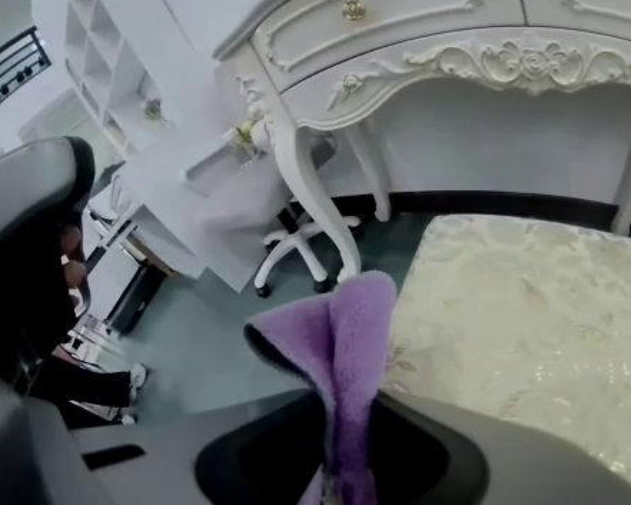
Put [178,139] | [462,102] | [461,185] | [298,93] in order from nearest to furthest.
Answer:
1. [298,93]
2. [462,102]
3. [461,185]
4. [178,139]

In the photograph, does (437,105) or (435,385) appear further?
(437,105)

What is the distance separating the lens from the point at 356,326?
93 mm

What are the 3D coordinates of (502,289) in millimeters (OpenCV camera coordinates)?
(140, 24, 125)

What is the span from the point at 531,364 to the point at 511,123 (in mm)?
743

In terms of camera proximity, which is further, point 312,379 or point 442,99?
point 442,99

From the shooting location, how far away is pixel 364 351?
0.088 meters

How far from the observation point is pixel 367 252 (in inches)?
34.28

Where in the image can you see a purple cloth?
[351, 332]

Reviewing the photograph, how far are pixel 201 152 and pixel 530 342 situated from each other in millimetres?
1134

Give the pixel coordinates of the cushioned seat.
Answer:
[555,341]

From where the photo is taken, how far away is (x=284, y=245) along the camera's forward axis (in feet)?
3.031

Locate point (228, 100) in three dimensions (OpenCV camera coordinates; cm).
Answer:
(-40.3, -68.7, 88.1)

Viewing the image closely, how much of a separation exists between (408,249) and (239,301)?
823 mm

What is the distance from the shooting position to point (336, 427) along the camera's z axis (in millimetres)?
81

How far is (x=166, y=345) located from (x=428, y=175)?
1667 mm

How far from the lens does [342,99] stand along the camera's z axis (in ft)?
1.018

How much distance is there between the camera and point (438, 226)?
0.208 metres

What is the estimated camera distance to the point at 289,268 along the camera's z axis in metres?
1.008
